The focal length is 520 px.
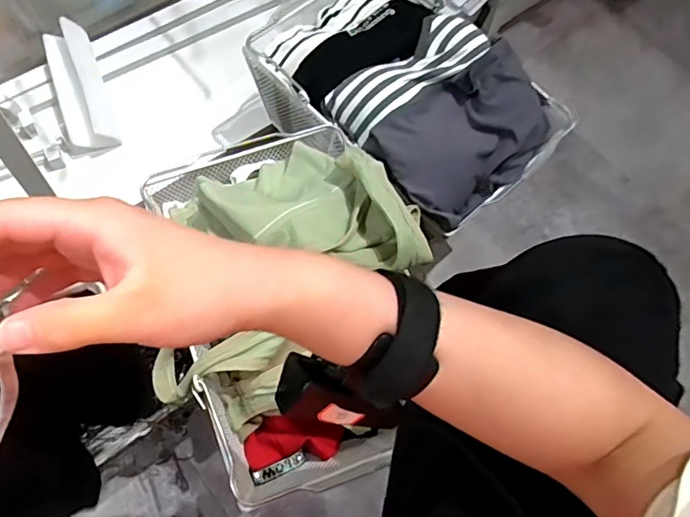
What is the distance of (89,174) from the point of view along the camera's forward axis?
0.723 m

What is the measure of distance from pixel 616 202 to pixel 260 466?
33.59 inches

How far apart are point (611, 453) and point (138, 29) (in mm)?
862

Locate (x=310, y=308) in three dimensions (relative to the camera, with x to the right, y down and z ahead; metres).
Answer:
(-0.016, 0.022, 0.230)

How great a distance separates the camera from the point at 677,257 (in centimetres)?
113.4

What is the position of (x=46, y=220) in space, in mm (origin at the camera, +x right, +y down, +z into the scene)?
(-116, -15, 188)

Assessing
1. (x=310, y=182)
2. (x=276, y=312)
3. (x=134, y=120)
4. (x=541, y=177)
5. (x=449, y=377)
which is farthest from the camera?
(x=541, y=177)

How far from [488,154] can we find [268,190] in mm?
251

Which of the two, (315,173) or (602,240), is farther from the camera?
(315,173)

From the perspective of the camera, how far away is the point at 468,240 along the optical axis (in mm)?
917

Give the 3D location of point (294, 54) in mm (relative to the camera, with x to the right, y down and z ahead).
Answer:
(-66, -256, 660)

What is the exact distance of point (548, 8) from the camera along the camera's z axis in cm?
122.6

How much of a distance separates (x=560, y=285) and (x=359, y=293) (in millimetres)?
188

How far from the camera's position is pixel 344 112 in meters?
0.628

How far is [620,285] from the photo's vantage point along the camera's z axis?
36.2 centimetres

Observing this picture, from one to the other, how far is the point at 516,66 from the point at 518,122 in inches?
2.55

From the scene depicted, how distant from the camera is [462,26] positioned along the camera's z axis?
2.135 ft

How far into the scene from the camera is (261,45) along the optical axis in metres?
0.692

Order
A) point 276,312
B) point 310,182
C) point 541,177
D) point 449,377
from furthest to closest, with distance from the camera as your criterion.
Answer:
point 541,177
point 310,182
point 449,377
point 276,312

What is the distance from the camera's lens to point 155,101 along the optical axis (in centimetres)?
78.8

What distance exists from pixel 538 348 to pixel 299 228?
0.267m

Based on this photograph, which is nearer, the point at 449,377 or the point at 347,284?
the point at 347,284

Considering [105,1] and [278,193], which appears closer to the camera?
[278,193]
